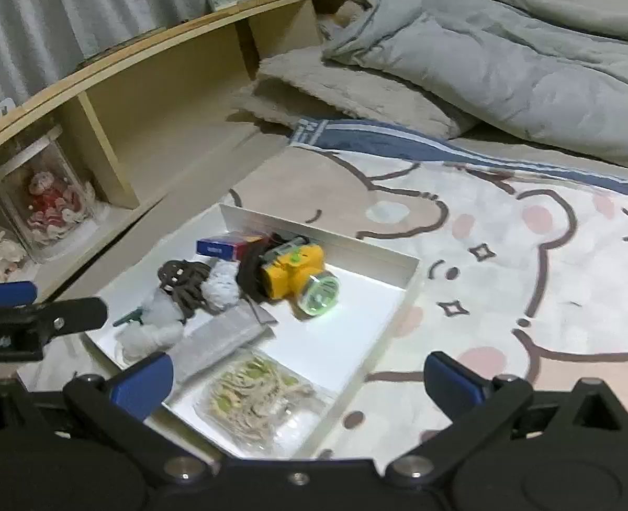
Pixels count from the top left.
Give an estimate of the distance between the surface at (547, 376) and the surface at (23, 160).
Roughly 80.0 cm in a straight line.

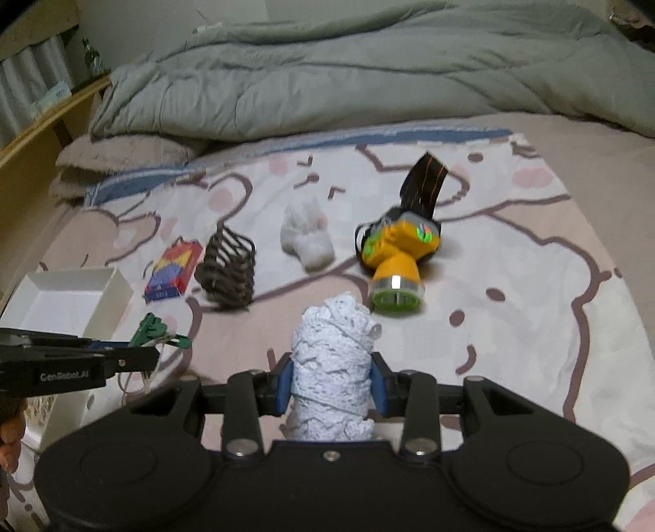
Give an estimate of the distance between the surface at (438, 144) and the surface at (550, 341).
Roughly 34.2 cm in a straight line.

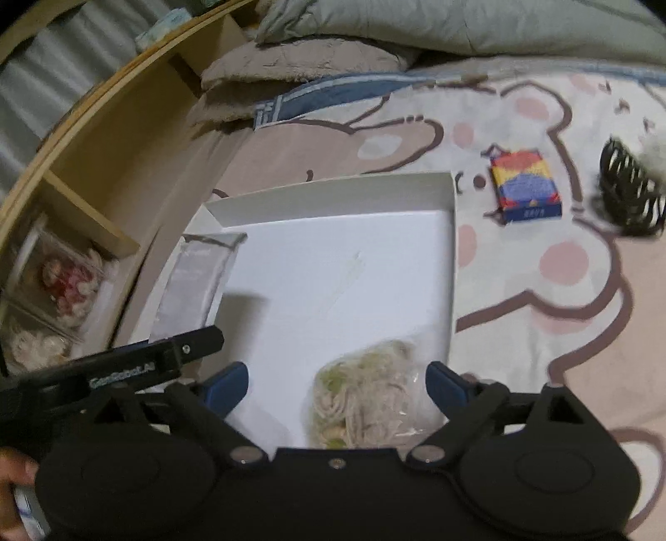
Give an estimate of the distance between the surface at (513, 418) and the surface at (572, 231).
Roughly 22.8 cm in a straight line.

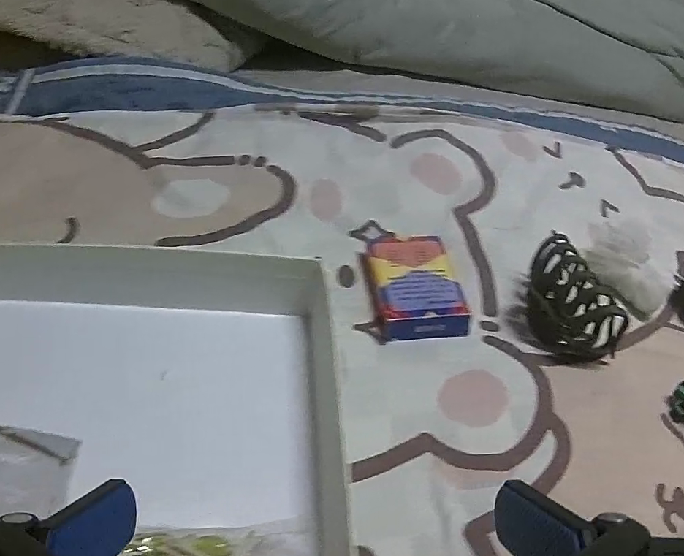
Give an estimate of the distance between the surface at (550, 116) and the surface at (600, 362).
Roughly 36.7 cm in a straight line.

